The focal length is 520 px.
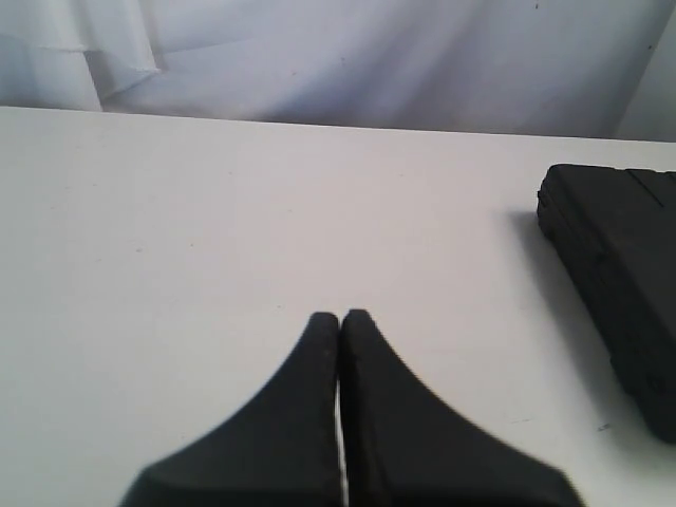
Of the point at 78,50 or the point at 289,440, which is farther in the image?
the point at 78,50

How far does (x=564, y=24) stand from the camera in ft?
2.553

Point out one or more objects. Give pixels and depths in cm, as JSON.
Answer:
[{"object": "case", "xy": [618, 286], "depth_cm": 35.3}]

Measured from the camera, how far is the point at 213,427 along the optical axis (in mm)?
303

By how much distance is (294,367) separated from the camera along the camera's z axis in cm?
8.9

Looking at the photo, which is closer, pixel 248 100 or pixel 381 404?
pixel 381 404

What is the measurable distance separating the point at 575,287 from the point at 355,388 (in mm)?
390

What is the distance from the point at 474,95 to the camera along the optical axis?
836mm

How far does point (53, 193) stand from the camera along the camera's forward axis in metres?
0.510

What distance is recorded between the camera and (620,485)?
0.941 feet

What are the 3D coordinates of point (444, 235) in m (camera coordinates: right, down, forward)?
(0.100, 0.005, 0.480)

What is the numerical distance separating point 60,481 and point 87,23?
65.7 centimetres

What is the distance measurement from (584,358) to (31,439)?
0.349 m

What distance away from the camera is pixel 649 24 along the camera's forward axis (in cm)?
77.4

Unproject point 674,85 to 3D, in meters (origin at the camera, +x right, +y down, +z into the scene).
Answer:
(0.501, -0.215, 0.778)

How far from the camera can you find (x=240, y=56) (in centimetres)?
78.1

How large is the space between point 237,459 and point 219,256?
39.0 cm

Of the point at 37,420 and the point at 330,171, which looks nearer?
the point at 37,420
